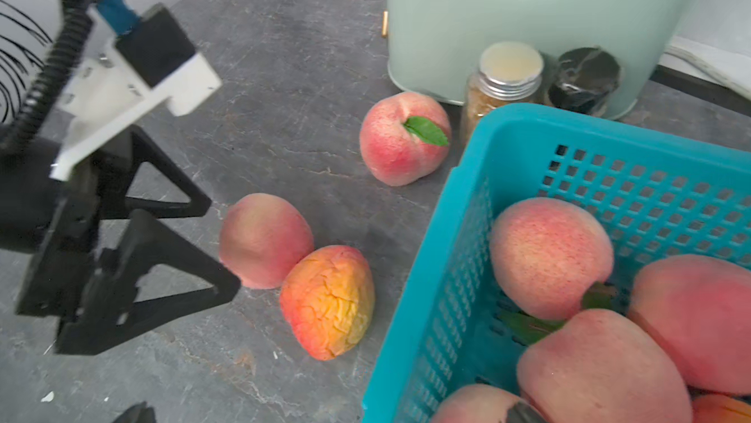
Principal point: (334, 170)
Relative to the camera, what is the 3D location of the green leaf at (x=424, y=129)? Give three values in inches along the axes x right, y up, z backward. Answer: 3.1, 1.2, -12.1
